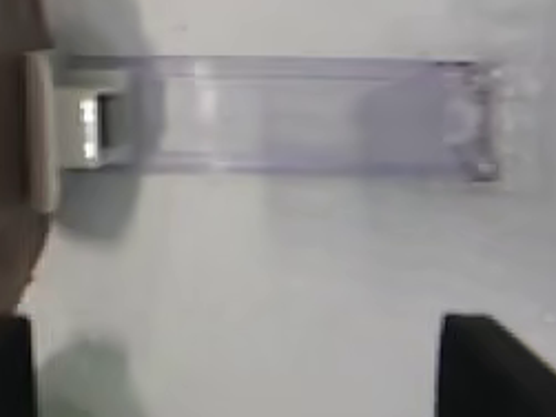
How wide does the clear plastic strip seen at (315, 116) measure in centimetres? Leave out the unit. 3.2
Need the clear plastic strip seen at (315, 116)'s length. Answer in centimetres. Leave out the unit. 10.5
